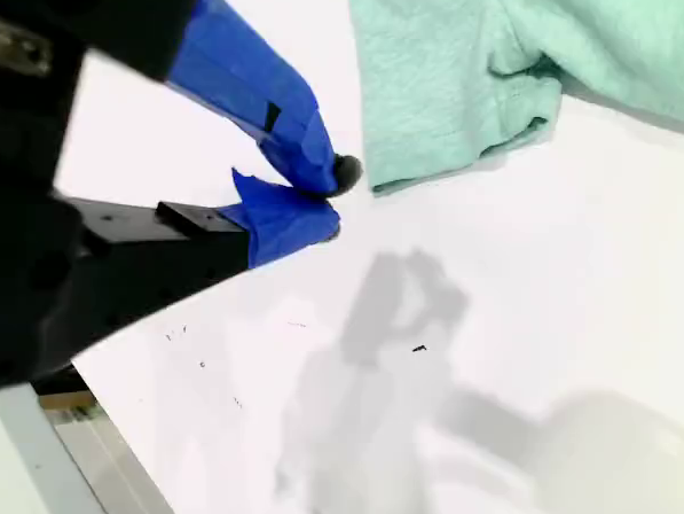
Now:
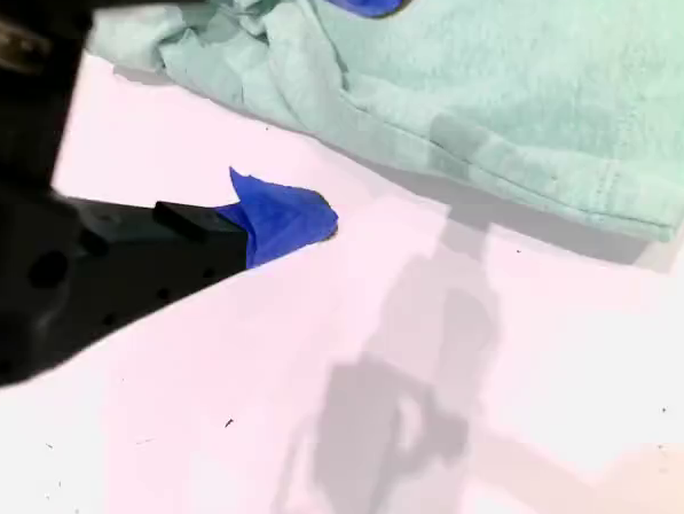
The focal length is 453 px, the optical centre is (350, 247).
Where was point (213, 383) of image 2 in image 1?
[420, 285]
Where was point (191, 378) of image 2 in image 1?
[384, 268]
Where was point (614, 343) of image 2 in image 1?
out of view
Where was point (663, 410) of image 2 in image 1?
out of view
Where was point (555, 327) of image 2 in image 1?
out of view
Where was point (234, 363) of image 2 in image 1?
[460, 268]
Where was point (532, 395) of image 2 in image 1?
out of view
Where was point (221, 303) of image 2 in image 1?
[454, 184]
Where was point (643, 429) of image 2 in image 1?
out of view
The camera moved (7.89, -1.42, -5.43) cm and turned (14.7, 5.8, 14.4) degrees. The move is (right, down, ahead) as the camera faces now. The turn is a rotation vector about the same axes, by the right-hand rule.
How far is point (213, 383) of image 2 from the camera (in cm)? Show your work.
Match in image 1: (420, 285)
Lens distortion: small
Corrected for the turn = (420, 285) rotated by (-14.7, -5.8, -14.4) degrees = (399, 391)
Parallax in x = 399 - 213 = 186 px
Pixels from centre = 399 - 350 = 49 px
Depth = (focal length · move right - pixels from centre · move ahead) / parallax = (453 · 7.89 - 49 · (-5.43)) / 186 = (3574.17 - (-266.07)) / 186 = 3840.24 / 186 = 20.6 cm
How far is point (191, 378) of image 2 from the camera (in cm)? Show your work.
Match in image 1: (384, 268)
Lens distortion: small
Corrected for the turn = (384, 268) rotated by (-14.7, -5.8, -14.4) degrees = (358, 383)
Parallax in x = 358 - 191 = 167 px
Pixels from centre = 358 - 350 = 8 px
Depth = (focal length · move right - pixels from centre · move ahead) / parallax = (453 · 7.89 - 8 · (-5.43)) / 167 = (3574.17 - (-43.44)) / 167 = 3617.61 / 167 = 21.7 cm
